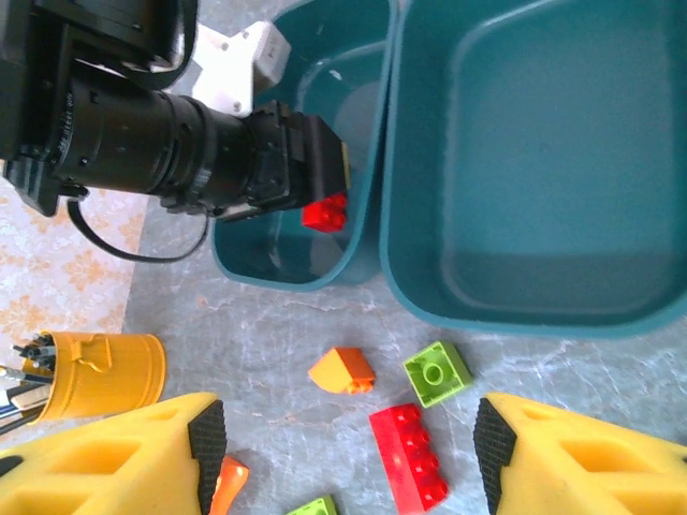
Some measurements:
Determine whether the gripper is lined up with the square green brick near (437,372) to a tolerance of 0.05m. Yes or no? No.
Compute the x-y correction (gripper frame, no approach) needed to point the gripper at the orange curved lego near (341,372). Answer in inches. Left: 0.2in, down: 5.3in.
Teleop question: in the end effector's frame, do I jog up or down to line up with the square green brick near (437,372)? Down.
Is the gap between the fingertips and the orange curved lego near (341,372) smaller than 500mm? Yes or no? Yes.
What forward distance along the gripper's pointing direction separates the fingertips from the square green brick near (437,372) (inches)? 5.7in.
